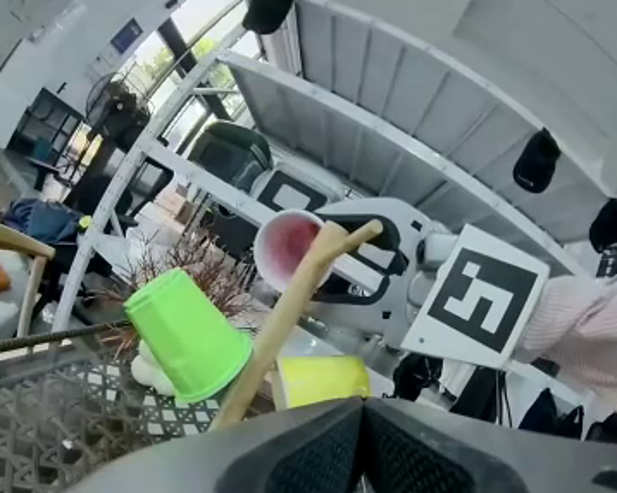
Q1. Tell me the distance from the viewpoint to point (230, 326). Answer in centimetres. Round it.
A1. 19

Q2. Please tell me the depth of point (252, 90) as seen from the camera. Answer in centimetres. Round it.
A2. 102

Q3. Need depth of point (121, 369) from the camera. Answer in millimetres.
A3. 375

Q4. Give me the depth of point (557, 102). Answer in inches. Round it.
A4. 48

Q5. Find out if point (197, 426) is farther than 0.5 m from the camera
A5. no

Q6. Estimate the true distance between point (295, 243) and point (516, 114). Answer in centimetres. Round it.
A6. 107

